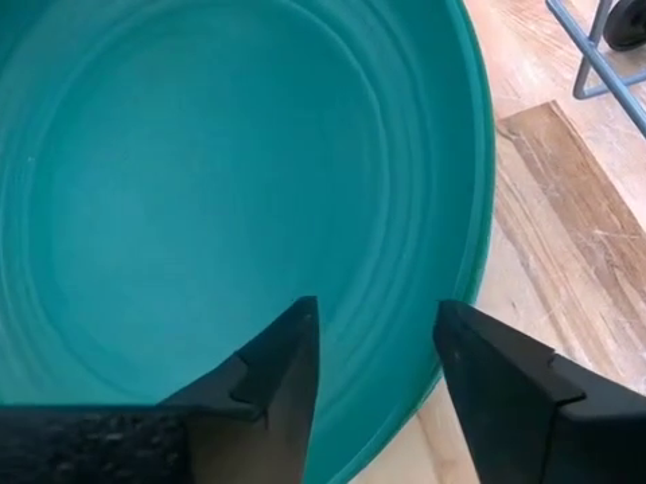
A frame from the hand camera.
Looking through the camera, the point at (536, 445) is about 62 mm away.
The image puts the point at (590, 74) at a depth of 247 mm.
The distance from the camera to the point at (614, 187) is 216 mm.
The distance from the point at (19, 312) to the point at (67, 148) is 69 mm.
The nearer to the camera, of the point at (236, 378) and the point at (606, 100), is the point at (236, 378).
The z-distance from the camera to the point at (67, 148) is 188 mm.
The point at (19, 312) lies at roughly 172 mm from the camera.
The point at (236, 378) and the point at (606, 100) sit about 263 mm from each other.
